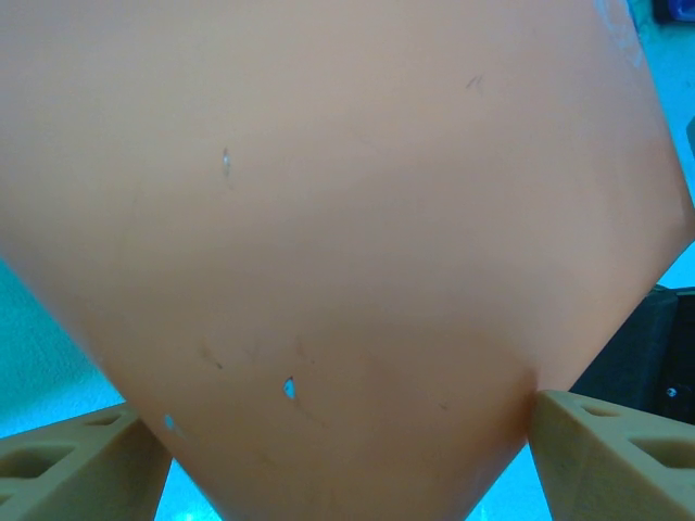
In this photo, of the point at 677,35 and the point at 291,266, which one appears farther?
the point at 677,35

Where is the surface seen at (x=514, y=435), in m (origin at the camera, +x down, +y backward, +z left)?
(0.041, -0.096, -0.039)

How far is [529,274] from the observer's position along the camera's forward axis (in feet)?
0.31

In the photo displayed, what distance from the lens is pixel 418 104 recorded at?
0.09m

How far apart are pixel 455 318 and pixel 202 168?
58 millimetres

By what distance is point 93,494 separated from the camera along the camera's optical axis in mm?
68

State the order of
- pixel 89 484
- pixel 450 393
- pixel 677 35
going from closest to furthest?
pixel 89 484
pixel 450 393
pixel 677 35

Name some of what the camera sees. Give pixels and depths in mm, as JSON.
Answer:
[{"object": "paper", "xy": [326, 217], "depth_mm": 79}]

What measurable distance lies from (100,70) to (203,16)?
0.02 m

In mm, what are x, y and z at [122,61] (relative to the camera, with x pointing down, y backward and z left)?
(-33, -70, 37)

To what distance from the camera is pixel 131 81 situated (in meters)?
0.07

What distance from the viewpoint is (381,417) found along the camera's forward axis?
0.08 metres

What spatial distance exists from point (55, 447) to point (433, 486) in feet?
0.24

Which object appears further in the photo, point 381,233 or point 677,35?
point 677,35

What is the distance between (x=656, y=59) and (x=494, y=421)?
261mm

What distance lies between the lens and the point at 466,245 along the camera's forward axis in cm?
9.0

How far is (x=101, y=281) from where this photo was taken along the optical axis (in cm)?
6.8

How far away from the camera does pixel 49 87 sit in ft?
0.22
